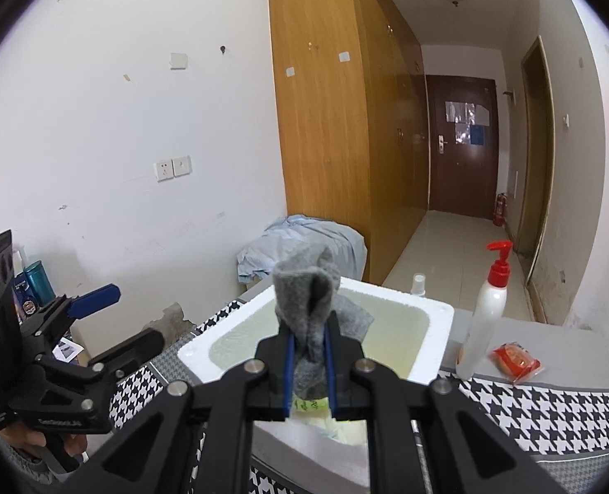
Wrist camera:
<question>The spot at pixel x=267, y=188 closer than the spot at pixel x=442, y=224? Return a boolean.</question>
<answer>true</answer>
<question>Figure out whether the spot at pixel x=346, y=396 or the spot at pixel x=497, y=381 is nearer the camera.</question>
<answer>spot at pixel x=346, y=396</answer>
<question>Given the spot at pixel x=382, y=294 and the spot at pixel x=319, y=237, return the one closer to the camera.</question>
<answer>spot at pixel x=382, y=294</answer>
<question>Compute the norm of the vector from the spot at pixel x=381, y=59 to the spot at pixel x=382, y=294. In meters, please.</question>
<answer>1.66</answer>
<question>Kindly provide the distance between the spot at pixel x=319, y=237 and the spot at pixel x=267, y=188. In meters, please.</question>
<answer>0.45</answer>
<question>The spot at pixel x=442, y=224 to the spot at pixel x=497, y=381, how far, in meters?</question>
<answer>3.06</answer>
